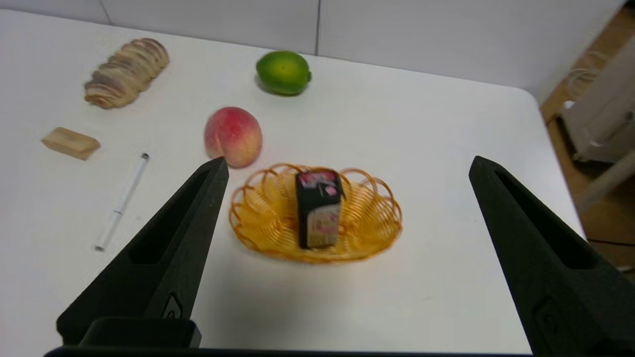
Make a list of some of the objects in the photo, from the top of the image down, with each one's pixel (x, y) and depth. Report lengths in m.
1. green lime: [284, 72], 0.475 m
2. brown bread roll: [117, 83], 0.464 m
3. red peach: [234, 134], 0.383 m
4. wooden block: [62, 140], 0.423 m
5. small black box: [319, 193], 0.300 m
6. yellow woven basket: [263, 214], 0.367 m
7. white pen: [115, 215], 0.378 m

